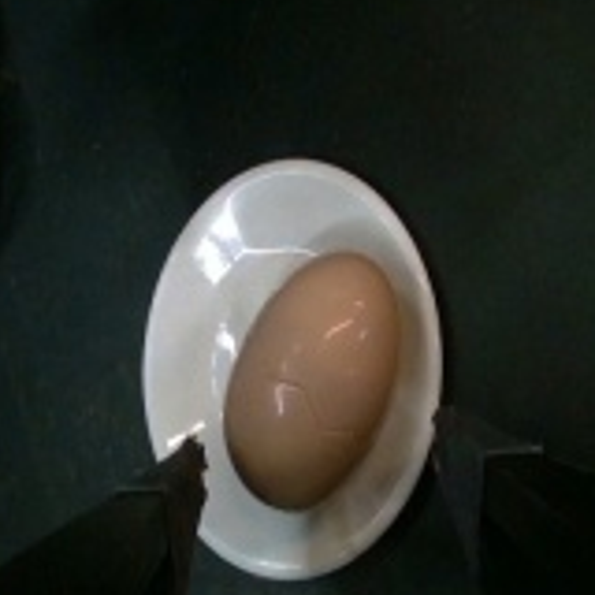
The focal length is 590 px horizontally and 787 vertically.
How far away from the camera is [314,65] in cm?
20.8

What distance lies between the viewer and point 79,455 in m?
0.224

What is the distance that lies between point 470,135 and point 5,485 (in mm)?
204

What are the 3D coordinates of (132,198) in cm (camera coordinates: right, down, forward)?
(-6.3, -2.8, 22.7)

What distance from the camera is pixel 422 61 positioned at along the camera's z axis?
0.197 metres

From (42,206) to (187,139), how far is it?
68 millimetres

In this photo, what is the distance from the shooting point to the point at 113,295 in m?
0.225

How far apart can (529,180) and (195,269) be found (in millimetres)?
111

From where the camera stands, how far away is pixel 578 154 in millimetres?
178

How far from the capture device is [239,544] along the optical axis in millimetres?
187

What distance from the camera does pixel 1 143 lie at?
9.89 inches

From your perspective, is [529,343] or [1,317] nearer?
[529,343]

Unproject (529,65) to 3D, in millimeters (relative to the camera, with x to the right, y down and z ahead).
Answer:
(73, -55, 186)

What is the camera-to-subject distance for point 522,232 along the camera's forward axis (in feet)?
0.590

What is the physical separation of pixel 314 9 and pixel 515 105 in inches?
2.92

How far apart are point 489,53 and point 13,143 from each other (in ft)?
0.622

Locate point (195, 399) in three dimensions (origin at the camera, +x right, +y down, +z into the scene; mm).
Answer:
(-35, 27, 201)

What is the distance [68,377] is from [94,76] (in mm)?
90

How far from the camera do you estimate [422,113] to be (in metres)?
0.194
